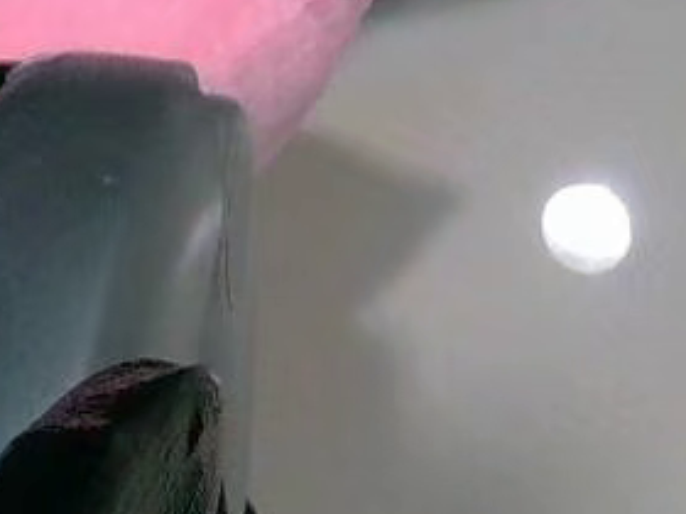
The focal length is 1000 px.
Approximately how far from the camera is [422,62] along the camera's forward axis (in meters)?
0.642

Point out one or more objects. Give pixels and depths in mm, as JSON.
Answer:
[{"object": "pillow", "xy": [109, 1], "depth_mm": 351}]

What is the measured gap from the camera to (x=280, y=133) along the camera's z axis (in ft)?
1.288

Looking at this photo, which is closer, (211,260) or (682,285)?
(211,260)

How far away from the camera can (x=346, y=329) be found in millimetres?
572

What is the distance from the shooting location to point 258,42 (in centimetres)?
36.0

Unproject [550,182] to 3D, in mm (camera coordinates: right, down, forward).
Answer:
(130, -47, 622)

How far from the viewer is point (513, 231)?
607mm

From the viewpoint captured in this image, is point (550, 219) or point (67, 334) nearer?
point (67, 334)

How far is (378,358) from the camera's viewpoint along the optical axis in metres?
0.568

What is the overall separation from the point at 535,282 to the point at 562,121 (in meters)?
0.115

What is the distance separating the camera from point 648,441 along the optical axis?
22.46 inches

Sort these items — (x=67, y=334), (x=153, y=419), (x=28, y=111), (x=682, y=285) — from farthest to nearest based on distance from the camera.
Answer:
(x=682, y=285)
(x=28, y=111)
(x=67, y=334)
(x=153, y=419)

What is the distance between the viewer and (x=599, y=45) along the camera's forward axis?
665 mm

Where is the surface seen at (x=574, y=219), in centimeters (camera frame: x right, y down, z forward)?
(14.5, -2.4, 61.6)

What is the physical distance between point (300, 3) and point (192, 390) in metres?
0.286

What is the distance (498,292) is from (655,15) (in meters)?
0.244
